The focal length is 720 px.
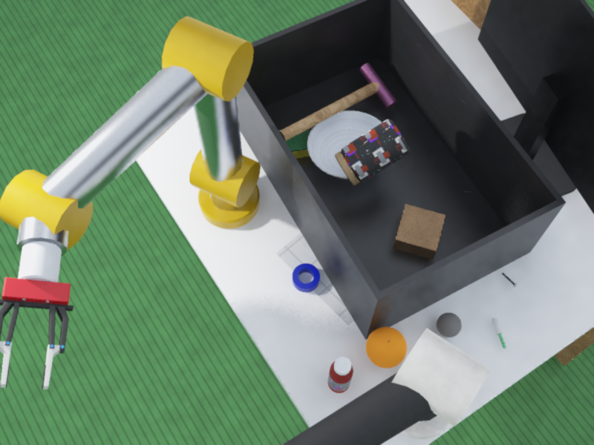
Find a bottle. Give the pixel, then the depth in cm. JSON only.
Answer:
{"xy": [340, 374], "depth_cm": 127.2}

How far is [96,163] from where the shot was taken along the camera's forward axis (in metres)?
1.13

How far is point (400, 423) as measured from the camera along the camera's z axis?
3.409ft

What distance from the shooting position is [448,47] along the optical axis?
68.72 inches

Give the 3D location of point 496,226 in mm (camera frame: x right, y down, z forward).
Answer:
(422, 9, 1524)

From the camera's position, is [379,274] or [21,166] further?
[21,166]

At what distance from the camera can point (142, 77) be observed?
9.091 ft

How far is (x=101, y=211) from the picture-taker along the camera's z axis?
2.51 meters

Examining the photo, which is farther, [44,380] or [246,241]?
[246,241]

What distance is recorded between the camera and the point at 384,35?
1649 millimetres

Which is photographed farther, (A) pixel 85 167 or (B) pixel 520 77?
(B) pixel 520 77

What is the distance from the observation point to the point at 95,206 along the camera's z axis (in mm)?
2517

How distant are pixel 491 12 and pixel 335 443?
3.121 ft

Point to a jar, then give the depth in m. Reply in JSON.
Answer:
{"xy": [372, 152], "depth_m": 1.418}

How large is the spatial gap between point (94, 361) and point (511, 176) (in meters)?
1.46

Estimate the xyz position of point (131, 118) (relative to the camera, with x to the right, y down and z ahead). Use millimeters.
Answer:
(-256, -162, 1114)

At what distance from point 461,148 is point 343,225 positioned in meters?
0.31

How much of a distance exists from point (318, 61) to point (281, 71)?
0.310ft

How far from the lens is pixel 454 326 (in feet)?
4.52

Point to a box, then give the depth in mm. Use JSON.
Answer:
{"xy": [419, 231], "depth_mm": 1469}
